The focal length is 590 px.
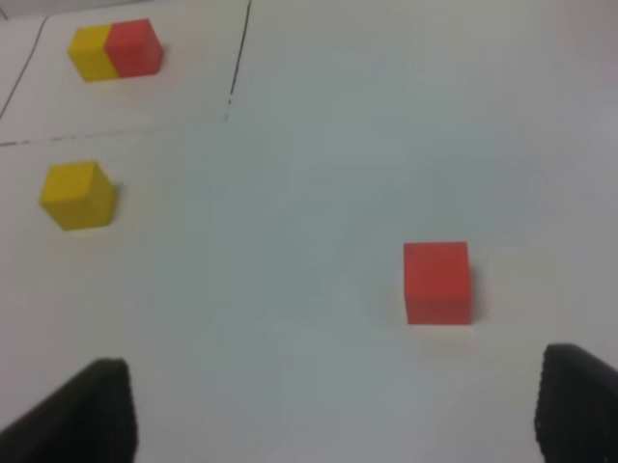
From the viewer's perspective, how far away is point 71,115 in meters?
0.583

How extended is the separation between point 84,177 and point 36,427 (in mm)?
409

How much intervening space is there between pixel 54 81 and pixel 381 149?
36.6 centimetres

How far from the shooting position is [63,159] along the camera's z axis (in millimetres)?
544

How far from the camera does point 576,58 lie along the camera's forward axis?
1.720 ft

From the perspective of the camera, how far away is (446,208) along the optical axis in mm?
442

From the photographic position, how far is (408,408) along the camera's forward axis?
1.162 feet

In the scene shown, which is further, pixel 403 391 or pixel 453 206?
pixel 453 206

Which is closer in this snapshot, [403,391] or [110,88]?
[403,391]

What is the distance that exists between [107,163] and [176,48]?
0.169 m

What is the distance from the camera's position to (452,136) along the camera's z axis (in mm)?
488

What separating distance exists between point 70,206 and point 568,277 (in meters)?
0.369

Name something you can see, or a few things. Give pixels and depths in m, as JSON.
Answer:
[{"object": "yellow block", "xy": [78, 196], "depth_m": 0.459}, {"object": "red block", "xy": [436, 282], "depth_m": 0.363}]

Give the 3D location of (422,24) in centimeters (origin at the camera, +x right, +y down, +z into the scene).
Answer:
(11.1, -20.7, 59.0)

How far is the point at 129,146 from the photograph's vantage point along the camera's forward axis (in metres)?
0.542

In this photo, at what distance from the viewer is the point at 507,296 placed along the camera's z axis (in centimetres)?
38.9

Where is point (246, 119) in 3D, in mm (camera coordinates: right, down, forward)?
(-59, -104, 541)

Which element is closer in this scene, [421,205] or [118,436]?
[118,436]
